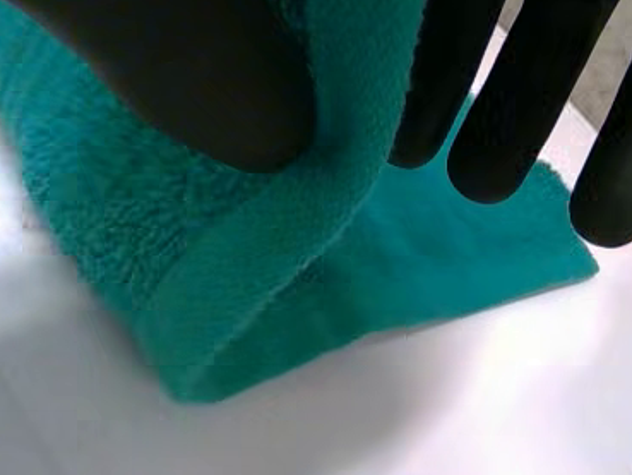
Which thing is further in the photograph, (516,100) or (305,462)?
(305,462)

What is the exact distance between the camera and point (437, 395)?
20.9 centimetres

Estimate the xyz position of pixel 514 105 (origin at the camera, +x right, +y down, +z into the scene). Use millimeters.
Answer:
(38, -25, 124)

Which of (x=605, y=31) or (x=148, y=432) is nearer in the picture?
(x=148, y=432)

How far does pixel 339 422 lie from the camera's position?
0.584 ft

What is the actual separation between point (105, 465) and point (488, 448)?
4.63 inches

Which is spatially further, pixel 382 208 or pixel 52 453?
pixel 382 208

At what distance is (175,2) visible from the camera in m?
0.06

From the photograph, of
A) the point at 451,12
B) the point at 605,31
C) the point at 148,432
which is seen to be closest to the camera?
the point at 451,12

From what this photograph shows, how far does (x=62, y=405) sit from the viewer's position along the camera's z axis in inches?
5.59

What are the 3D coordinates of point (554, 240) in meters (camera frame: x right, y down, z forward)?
(0.121, 0.002, 0.333)

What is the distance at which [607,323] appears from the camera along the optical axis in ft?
1.05

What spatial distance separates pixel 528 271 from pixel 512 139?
0.19 metres

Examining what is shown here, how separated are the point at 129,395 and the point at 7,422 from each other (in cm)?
2.4

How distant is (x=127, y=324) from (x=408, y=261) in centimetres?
11.8

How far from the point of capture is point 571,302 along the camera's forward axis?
31.3 cm

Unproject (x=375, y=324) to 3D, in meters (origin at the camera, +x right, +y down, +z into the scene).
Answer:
(0.019, 0.027, 0.210)

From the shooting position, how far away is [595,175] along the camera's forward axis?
114 mm

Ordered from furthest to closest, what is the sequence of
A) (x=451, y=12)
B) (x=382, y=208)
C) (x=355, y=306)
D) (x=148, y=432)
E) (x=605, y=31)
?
(x=605, y=31) → (x=382, y=208) → (x=355, y=306) → (x=148, y=432) → (x=451, y=12)

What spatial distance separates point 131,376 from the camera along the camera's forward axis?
15.4 cm

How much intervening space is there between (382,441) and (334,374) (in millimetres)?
22

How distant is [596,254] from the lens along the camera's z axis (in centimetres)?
37.4

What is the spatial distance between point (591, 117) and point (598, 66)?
4.5 centimetres
